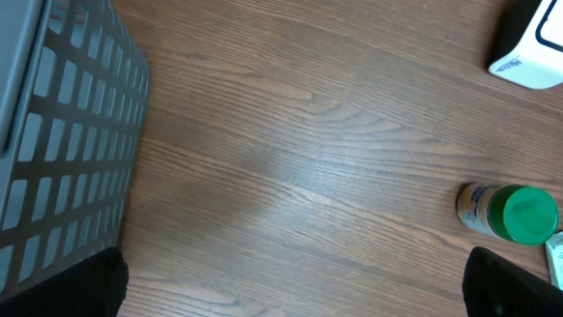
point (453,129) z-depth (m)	0.43
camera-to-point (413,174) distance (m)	0.42
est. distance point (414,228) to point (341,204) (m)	0.11
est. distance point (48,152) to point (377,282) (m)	0.39
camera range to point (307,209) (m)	0.41
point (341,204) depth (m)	0.41
